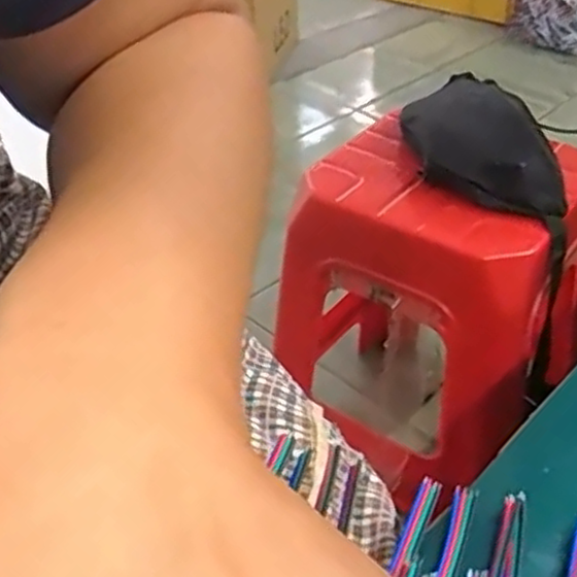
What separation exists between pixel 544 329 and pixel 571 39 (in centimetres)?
187.4

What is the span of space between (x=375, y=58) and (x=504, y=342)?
75.99 inches

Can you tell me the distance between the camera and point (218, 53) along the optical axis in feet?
0.851

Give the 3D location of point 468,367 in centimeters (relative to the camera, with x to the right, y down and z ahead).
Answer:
(18.9, 8.2, 77.0)

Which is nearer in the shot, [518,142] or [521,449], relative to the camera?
[521,449]

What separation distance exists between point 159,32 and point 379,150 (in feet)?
2.243

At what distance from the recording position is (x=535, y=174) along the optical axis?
0.742m

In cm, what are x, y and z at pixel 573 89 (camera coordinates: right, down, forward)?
(84.5, -59.1, 212.9)

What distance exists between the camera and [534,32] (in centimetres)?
245.1

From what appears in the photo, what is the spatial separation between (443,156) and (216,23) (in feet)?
1.742

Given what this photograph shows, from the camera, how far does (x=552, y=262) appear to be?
0.748 metres

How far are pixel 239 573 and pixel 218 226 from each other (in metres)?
0.112

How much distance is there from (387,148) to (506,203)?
199 millimetres

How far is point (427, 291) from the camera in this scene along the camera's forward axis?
76.5cm

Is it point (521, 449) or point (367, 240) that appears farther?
point (367, 240)

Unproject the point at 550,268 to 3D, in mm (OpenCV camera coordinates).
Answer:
(271, -21, 749)

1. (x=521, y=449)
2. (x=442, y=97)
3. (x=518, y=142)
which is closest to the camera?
(x=521, y=449)

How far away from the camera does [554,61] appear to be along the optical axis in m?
2.412

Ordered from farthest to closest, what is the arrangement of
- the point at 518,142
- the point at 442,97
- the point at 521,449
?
the point at 442,97 → the point at 518,142 → the point at 521,449

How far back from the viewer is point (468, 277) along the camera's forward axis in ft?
2.388

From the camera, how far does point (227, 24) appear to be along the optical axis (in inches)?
10.66

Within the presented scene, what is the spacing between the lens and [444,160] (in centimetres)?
75.7
